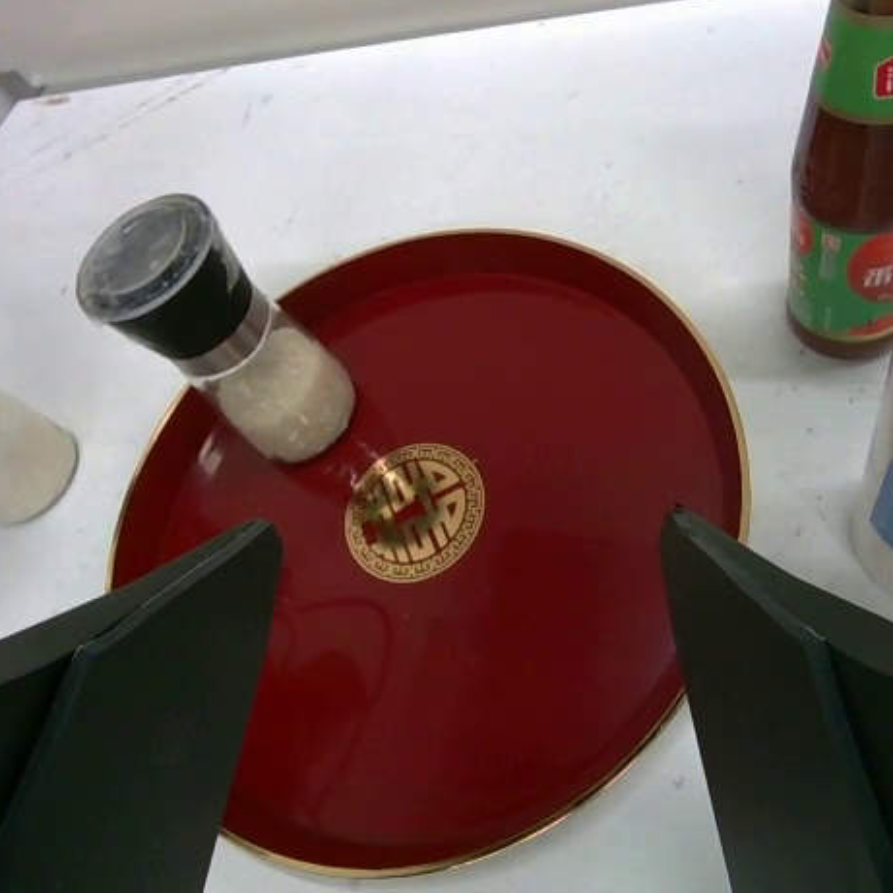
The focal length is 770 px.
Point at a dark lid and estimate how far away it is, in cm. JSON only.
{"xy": [161, 277], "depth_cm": 28.5}
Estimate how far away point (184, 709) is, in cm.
10.3
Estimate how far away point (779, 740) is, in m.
0.088
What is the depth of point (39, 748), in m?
0.071
